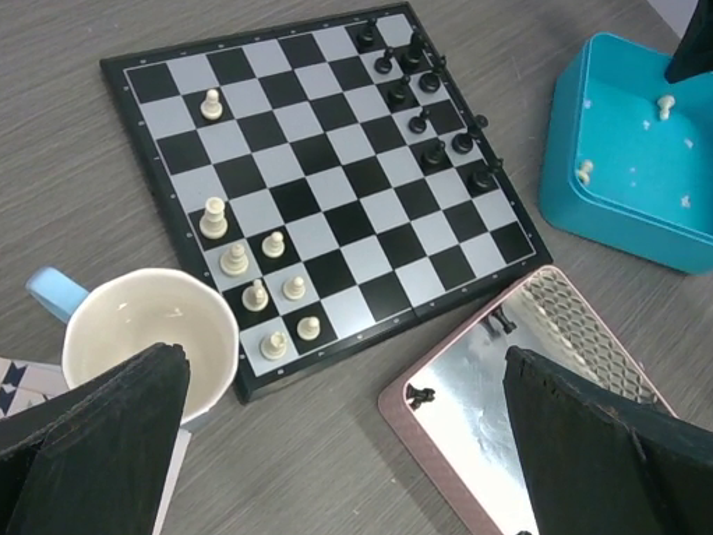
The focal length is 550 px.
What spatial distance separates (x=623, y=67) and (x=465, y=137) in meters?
0.22

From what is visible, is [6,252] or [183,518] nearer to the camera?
[183,518]

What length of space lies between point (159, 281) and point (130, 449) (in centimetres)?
18.6

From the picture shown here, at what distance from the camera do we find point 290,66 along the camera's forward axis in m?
0.46

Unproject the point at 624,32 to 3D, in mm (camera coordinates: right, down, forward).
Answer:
(303, -265, 624)

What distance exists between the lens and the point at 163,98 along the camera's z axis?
421mm

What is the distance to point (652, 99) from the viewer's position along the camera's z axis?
0.59 meters

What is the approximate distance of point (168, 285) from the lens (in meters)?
0.29

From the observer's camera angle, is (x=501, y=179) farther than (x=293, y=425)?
Yes

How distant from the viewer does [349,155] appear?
448mm

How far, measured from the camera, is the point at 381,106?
474mm

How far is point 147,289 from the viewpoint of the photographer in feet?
0.94

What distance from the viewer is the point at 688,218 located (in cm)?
54.8

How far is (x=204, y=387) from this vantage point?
0.896 feet

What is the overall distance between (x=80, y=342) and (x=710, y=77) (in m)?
0.61

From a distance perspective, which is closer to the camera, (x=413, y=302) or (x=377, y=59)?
(x=413, y=302)

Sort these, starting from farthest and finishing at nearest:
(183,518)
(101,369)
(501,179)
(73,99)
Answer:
(501,179), (73,99), (183,518), (101,369)

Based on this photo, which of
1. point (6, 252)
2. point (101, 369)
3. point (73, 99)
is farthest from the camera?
point (73, 99)

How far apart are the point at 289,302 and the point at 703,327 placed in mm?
397

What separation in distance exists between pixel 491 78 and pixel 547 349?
270 millimetres

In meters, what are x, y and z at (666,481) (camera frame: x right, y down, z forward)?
(0.042, 0.029, 0.073)

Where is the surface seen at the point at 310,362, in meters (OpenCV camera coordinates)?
(-0.032, 0.067, 0.382)

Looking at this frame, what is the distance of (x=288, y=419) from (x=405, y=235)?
168 mm
